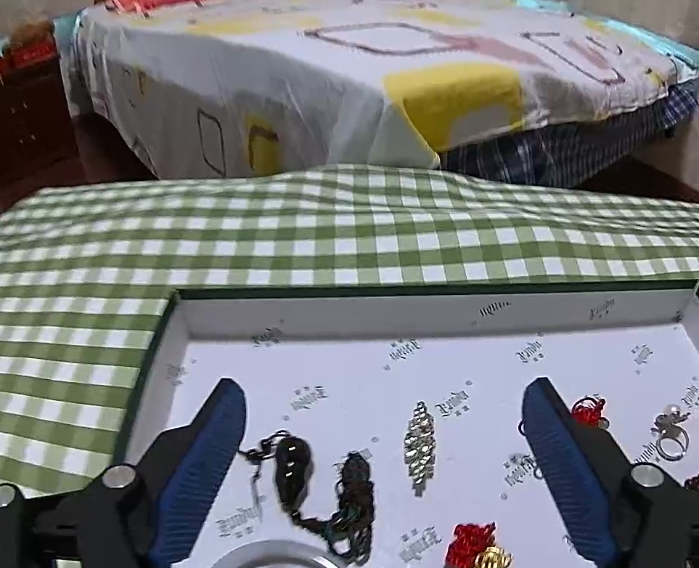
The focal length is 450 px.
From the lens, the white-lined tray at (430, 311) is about 23.8 centimeters away.
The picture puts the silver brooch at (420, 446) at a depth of 19.6 centimeters.
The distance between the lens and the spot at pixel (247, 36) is 58.2 centimeters.
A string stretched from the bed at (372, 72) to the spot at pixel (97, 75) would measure 140.1 centimeters.
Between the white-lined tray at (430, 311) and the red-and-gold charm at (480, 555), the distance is 12.9 centimeters.
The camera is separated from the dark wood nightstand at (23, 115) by 140.3 centimeters.
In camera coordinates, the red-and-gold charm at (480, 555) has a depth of 15.0 centimeters.
